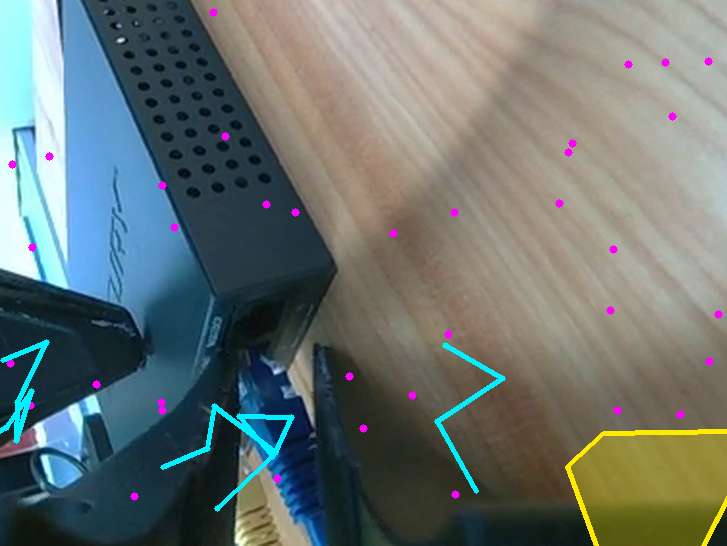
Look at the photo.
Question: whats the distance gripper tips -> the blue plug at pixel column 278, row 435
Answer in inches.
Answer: That's about 0.6 inches.

